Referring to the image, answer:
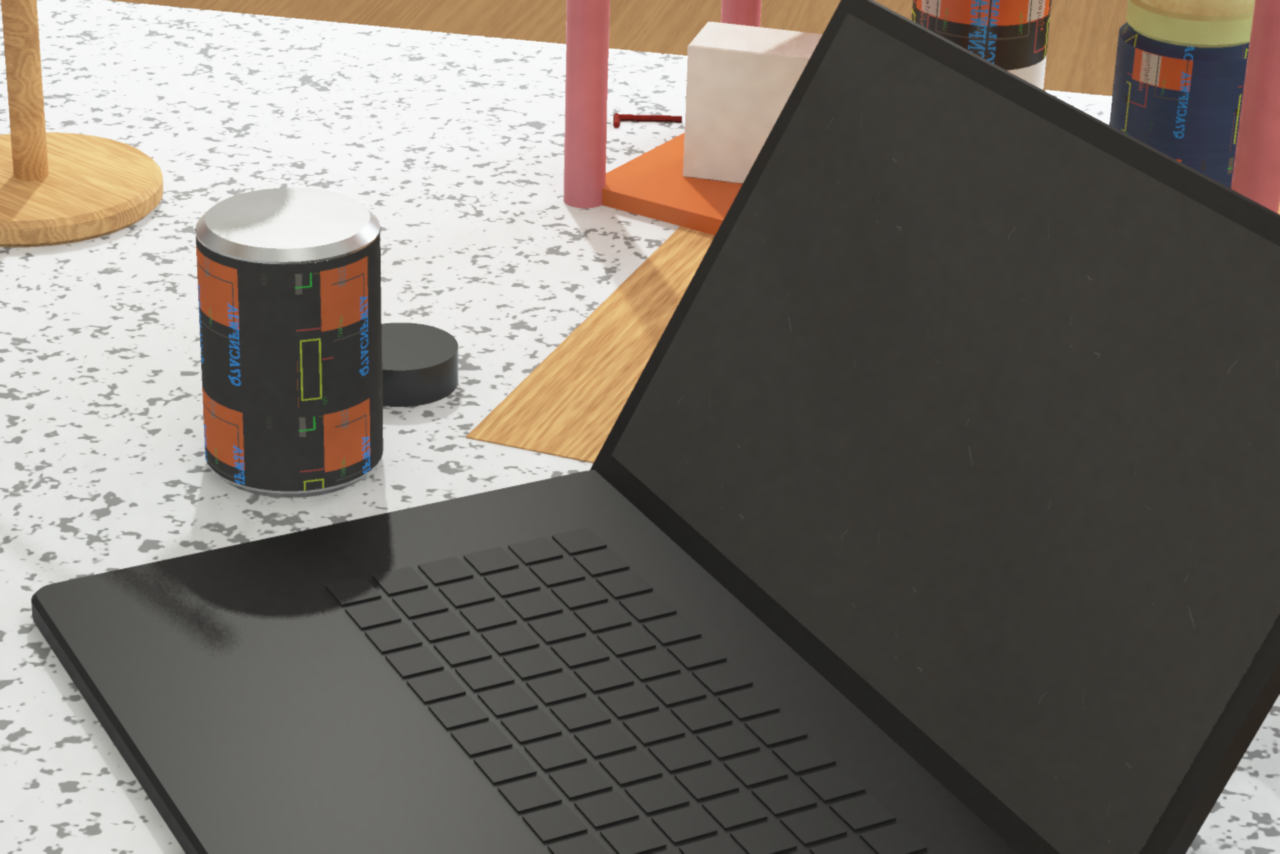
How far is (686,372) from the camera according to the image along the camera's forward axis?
1.13 meters

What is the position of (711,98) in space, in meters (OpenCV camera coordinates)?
(0.037, -0.168, 1.448)

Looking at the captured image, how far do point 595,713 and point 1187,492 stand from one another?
22.2cm

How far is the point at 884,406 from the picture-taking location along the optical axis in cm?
103.5

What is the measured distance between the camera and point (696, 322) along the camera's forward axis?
1.14m

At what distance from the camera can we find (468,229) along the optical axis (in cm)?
142.4

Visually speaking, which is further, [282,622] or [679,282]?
[679,282]

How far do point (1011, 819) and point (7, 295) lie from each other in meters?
0.61

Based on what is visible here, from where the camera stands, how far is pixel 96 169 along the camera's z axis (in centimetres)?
144.6

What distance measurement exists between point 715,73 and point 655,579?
0.43 m

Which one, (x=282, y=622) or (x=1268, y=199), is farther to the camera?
(x=1268, y=199)

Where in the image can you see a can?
(290,340)

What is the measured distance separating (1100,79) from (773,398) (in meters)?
2.91

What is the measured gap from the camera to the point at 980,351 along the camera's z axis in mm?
1005

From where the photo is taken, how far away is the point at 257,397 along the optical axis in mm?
1134

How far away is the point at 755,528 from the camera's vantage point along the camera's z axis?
107.0 cm

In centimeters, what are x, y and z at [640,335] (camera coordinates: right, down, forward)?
(0.0, -4.2, 131.1)

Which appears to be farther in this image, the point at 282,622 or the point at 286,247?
the point at 286,247

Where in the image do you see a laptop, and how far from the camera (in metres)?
(793, 535), 1.052 metres
